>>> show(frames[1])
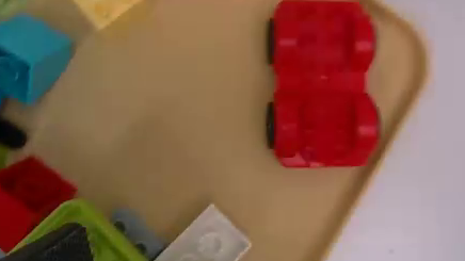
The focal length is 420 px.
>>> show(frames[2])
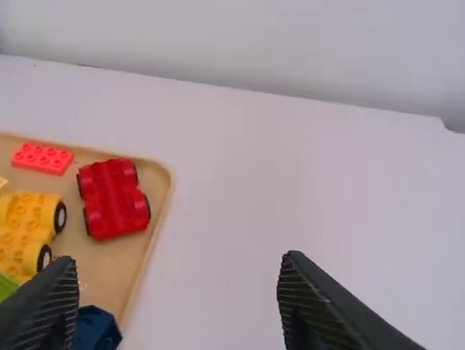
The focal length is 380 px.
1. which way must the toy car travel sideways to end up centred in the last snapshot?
right
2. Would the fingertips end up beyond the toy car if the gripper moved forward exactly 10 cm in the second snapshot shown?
nope
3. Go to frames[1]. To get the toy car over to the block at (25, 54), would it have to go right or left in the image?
left
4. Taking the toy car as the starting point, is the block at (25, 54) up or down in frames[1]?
up
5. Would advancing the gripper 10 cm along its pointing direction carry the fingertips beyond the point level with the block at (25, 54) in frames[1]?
nope
